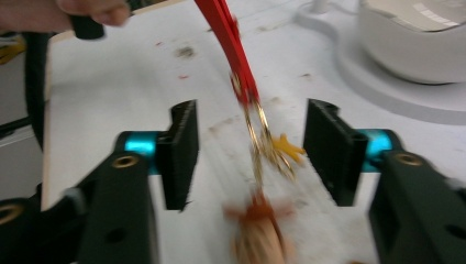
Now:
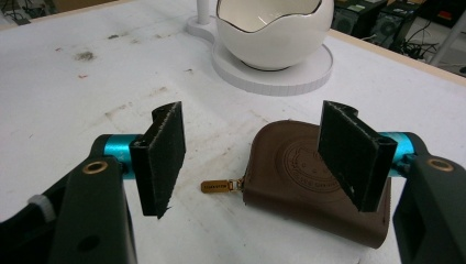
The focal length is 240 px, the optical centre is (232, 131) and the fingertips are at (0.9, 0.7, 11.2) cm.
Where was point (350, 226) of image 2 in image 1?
out of view
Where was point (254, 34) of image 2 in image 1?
[427, 34]
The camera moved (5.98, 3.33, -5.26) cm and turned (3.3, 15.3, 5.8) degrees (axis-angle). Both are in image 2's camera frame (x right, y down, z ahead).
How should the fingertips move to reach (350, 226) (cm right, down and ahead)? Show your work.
Match in image 1: out of view, so can't triangulate
Depth ≈ 15.6 cm
Right of the camera = (x − centre x) × depth ÷ focal length = (350 − 232) × 15.6 ÷ 240 = 7.7 cm
Down from the camera = (y − centre y) × depth ÷ focal length = (226 − 131) × 15.6 ÷ 240 = 6.2 cm
Offset = (right, down, depth) − fingertips = (7.7, 6.2, 15.6) − (0.9, 0.7, 11.2) = (6.8, 5.5, 4.4) cm
Is that point where the fingertips would close? no
